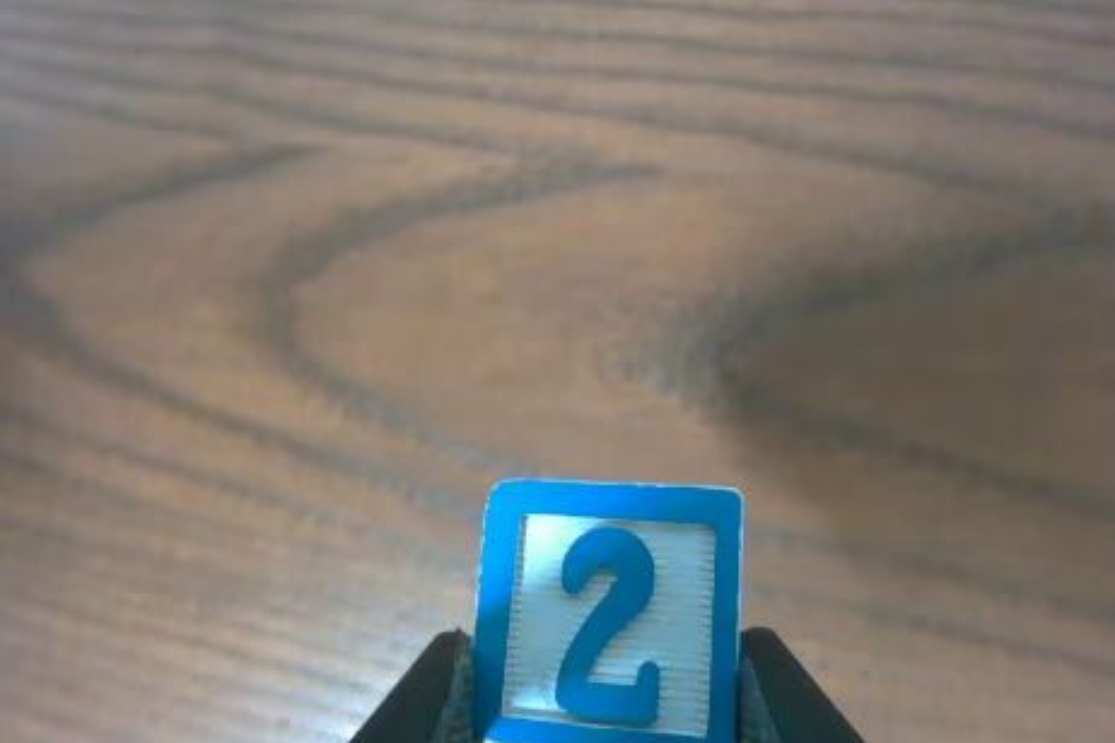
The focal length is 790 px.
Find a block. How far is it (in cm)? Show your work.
Position in the image: (611, 556)
Opposite edges: (478, 613), (736, 625)
Span in pixels = √((736 - 478)² + (625 - 613)²) = 258 px
Physical span ≈ 2.9 cm
Depth = focal length × physical span / span in pixels = 790 × 2.9 / 258 = 8.9 cm
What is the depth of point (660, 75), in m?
0.184
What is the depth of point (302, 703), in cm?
18.4
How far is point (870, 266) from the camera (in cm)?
16.8
